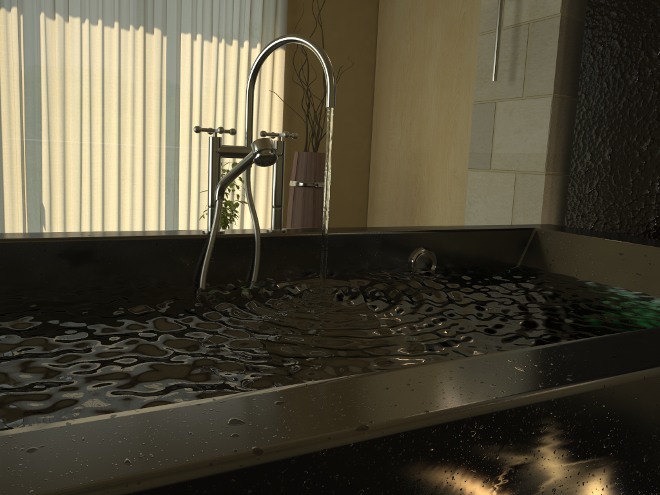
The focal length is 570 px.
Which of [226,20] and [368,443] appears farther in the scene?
[226,20]

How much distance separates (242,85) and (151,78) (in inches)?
21.7

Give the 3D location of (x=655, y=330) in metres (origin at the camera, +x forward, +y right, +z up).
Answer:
(0.68, 0.39, -0.11)

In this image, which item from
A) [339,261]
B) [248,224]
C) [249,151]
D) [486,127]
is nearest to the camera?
[249,151]

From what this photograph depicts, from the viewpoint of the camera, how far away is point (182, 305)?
3.74 feet

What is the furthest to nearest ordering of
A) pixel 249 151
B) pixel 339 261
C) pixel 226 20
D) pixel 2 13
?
pixel 226 20
pixel 2 13
pixel 339 261
pixel 249 151

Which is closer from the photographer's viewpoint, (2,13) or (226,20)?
(2,13)

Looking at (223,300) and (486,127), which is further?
(486,127)

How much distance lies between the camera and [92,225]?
3229 mm

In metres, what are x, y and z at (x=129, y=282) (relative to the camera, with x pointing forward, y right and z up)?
(1.25, -0.44, -0.10)

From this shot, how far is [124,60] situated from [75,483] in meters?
3.25

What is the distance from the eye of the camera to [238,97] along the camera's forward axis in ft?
11.6

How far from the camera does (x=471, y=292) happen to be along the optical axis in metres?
1.37

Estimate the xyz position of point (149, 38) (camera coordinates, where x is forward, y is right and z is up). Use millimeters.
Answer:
(3232, -1019, 1130)

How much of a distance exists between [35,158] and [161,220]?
74 cm

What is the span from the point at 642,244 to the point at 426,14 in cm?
242

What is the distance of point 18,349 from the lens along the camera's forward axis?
33.5 inches

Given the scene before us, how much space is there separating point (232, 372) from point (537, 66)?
6.69 feet

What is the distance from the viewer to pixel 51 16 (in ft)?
9.82

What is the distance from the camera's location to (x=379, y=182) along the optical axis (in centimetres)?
398

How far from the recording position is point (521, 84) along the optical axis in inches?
95.2

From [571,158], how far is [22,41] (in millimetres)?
2721

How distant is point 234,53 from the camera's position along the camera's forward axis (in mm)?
3493
